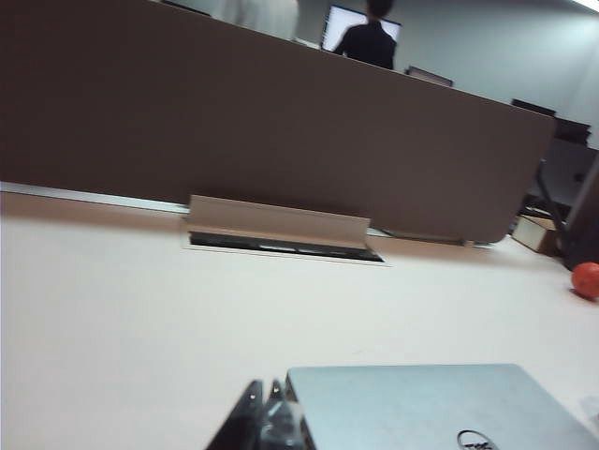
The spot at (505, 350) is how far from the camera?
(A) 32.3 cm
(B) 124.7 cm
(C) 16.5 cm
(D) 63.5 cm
D
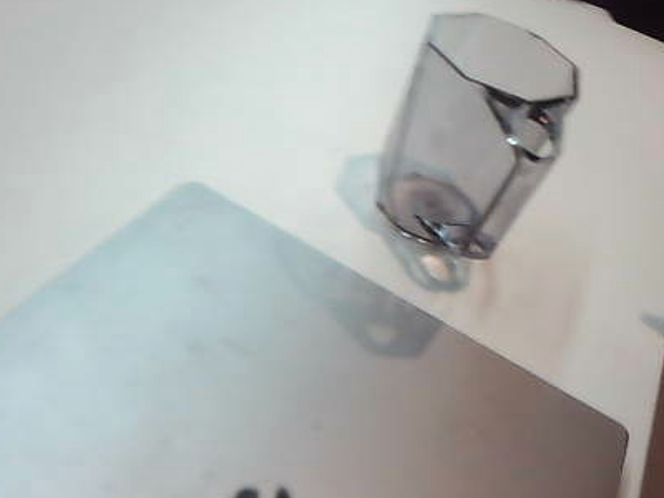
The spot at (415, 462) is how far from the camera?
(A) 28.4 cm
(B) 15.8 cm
A
